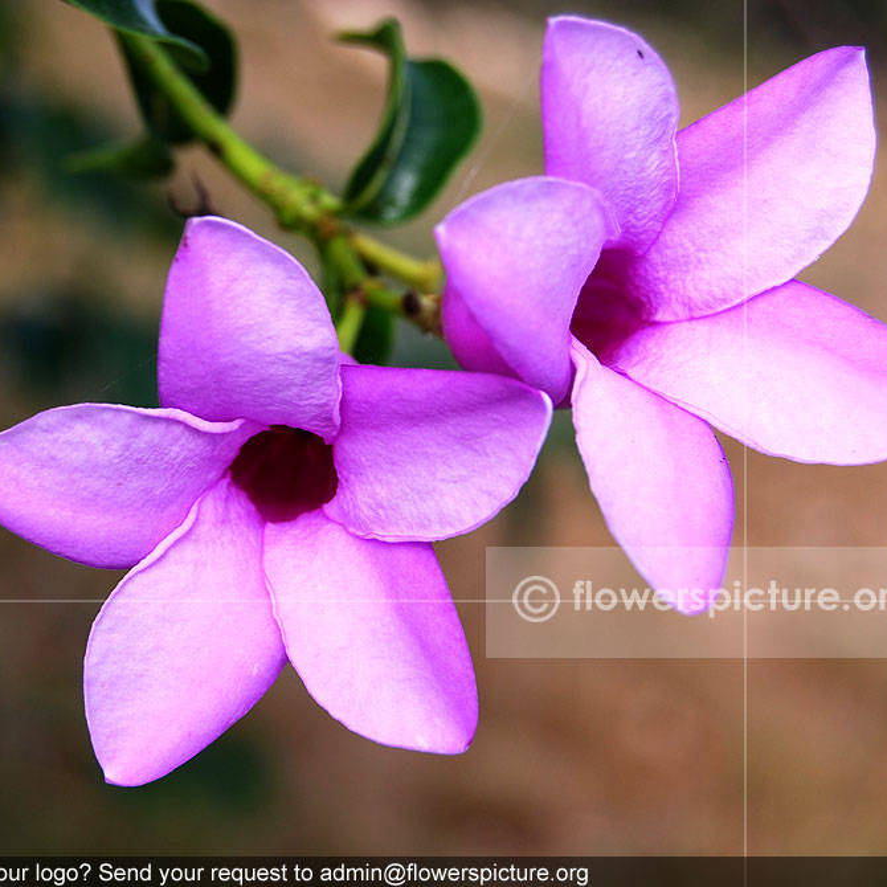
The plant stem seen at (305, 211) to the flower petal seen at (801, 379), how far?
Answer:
About 7.7 centimeters.
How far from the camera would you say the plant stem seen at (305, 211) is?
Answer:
About 22.1 centimeters.
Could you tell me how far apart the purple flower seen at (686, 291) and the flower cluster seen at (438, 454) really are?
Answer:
About 3.5 centimeters.
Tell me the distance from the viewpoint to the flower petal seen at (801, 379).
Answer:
About 17.3 centimeters.
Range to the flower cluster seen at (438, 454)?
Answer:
About 16.9 centimeters.
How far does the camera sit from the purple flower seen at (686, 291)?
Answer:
About 18.0 centimeters.
